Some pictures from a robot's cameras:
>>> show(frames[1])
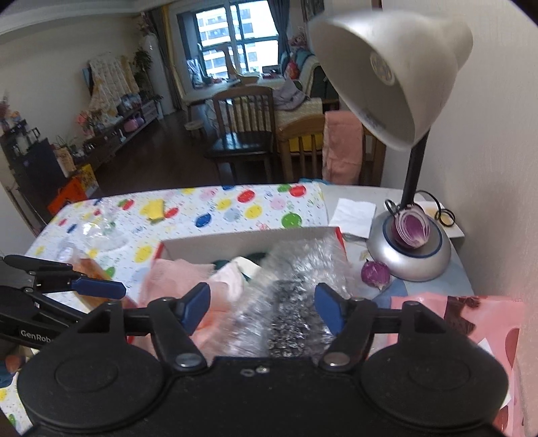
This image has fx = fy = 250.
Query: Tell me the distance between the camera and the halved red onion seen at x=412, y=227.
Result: ~36.4 cm.
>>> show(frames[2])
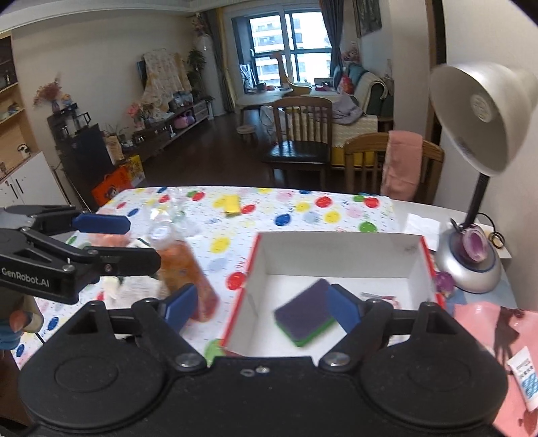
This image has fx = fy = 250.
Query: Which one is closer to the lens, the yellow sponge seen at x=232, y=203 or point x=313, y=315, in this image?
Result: Point x=313, y=315.
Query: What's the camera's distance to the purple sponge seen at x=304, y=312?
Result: ~36.2 cm.
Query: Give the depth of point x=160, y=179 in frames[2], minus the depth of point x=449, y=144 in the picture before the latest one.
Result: 222.8 cm.
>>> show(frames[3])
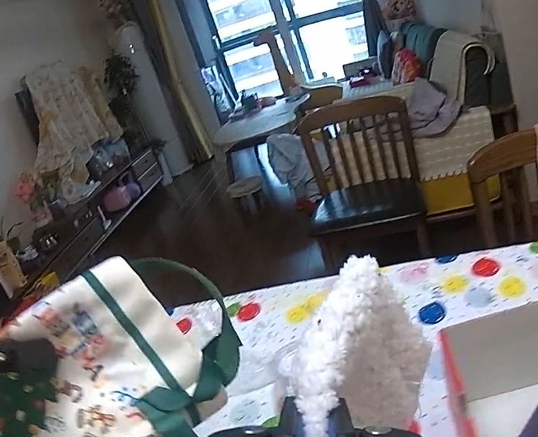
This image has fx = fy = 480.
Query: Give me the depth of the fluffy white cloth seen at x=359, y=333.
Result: ~14.6 cm.
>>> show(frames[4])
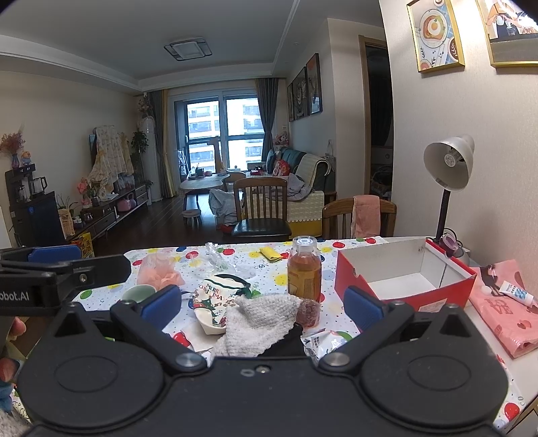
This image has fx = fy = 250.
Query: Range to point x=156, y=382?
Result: ~4.8 cm.
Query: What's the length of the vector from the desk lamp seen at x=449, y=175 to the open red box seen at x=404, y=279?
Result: ~30.3 cm.
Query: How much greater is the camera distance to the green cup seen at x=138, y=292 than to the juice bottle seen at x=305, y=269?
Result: ~7.7 cm.
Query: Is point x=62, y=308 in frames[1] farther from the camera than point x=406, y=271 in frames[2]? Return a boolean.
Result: False
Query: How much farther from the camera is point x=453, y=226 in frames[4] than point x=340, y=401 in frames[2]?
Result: 73.6 cm.
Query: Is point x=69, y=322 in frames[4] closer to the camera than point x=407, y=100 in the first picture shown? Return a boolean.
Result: True
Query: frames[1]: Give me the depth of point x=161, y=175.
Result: ~234.8 cm.
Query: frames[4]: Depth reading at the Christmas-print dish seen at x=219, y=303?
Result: ~53.4 cm.
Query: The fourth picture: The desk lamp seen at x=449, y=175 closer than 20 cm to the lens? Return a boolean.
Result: False
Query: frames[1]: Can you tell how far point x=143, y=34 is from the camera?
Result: ~315.6 cm.
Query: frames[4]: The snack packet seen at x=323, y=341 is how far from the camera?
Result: ~39.3 cm.
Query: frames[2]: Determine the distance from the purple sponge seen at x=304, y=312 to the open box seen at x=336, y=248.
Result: ~11.6 cm.
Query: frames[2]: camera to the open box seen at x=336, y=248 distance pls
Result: ~39.7 cm.
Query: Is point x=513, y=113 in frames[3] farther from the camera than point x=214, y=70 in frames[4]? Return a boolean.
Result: False
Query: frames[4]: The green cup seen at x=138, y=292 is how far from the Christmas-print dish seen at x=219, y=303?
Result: ~18.8 cm.
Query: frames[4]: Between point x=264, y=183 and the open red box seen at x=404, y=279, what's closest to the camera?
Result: The open red box seen at x=404, y=279.
